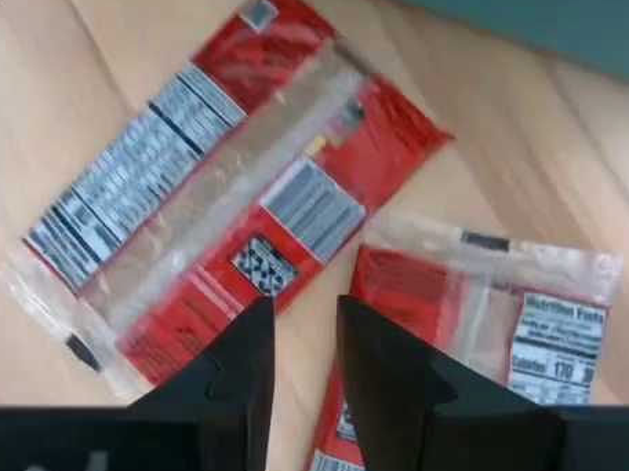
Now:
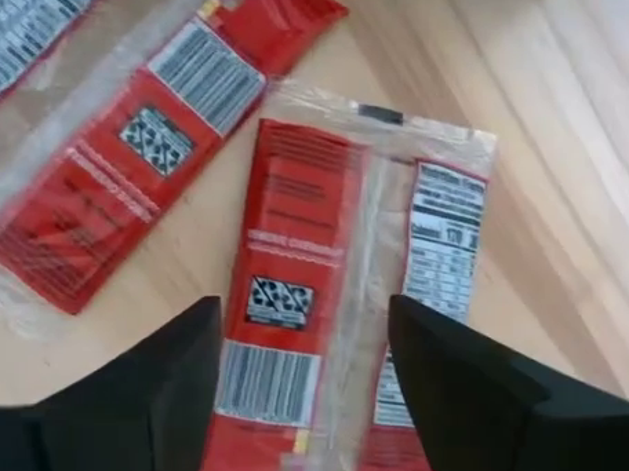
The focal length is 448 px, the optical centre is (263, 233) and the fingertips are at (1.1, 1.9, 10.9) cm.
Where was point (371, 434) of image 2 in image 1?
out of view
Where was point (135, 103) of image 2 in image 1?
[247, 235]
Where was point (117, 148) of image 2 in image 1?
[230, 273]
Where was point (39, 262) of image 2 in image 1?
[161, 365]
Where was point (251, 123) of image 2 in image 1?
[351, 247]
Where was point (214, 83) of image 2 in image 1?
[318, 214]
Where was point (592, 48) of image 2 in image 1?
out of view
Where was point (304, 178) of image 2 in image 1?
[398, 305]
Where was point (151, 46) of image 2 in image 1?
[262, 183]
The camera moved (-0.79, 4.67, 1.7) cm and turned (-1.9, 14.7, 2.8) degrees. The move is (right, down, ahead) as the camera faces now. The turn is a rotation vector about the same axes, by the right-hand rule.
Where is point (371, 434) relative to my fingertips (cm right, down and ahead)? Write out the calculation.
In image 1: out of view, so can't triangulate
Depth ≈ 19.9 cm
Right of the camera = (x - centre x) * depth / focal length = (371 - 263) * 19.9 / 448 = 4.8 cm
Down from the camera = (y - centre y) * depth / focal length = (434 - 233) * 19.9 / 448 = 8.9 cm
From the fingertips = (right, down, depth) - fingertips = (4.8, 8.9, 19.9) - (1.1, 1.9, 10.9) = (3.7, 7.0, 9.0) cm
Would the fingertips close on that exact spot? no
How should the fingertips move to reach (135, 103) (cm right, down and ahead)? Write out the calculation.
In image 1: (247, 235)
Lens distortion: small
With the camera's turn undone = (247, 235) rotated by (1.9, -14.7, -2.8) degrees = (128, 224)
Disparity in y = 224 - 103 = 121 px
Pixels from centre = 224 - 233 = -9 px
Depth = (focal length * move down - pixels from centre * move ahead) / disparity = (448 * 4.67 - (-9) * 1.7) / 121 = (2092.16 - (-15.3)) / 121 = 2107.46 / 121 = 17.4 cm
Right of the camera = (x - centre x) * depth / focal length = (135 - 263) * 17.4 / 448 = -5.0 cm
Down from the camera = (y - centre y) * depth / focal length = (103 - 233) * 17.4 / 448 = -5.0 cm
From the fingertips = (right, down, depth) - fingertips = (-5.0, -5.0, 17.4) - (1.1, 1.9, 10.9) = (-6.1, -6.9, 6.5) cm
Would the fingertips close on that exact spot? no
